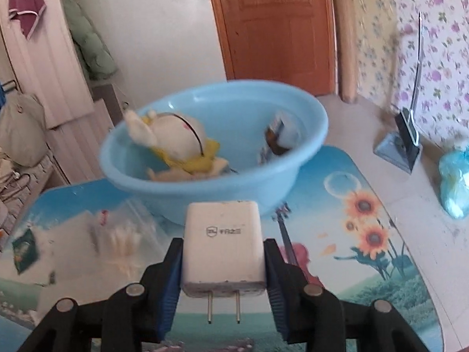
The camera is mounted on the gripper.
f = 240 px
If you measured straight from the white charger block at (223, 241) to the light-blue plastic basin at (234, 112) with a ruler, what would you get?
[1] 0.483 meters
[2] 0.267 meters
[2]
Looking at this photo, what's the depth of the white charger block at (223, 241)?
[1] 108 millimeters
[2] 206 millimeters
[1]
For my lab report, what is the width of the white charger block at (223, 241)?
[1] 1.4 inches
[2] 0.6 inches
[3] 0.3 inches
[1]
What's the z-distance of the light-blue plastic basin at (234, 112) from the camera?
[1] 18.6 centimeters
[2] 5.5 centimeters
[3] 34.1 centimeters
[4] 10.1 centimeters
[3]
